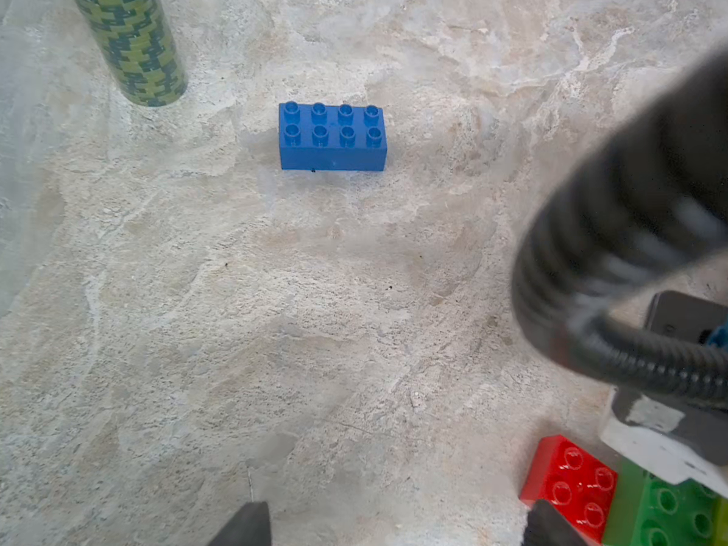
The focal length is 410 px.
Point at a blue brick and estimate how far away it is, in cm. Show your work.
Pixel: (334, 139)
Opposite edges: (279, 135), (386, 136)
Apparent span = sqrt((386 - 279)^2 + (136 - 135)^2) = 107 px
True span: about 6.0 cm
Depth = focal length * true span / apparent span = 410 * 6.0 / 107 = 23.0 cm
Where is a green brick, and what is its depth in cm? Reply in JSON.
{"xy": [659, 528], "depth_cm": 15.8}
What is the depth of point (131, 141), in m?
0.236
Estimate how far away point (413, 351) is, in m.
0.214
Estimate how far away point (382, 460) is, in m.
0.190
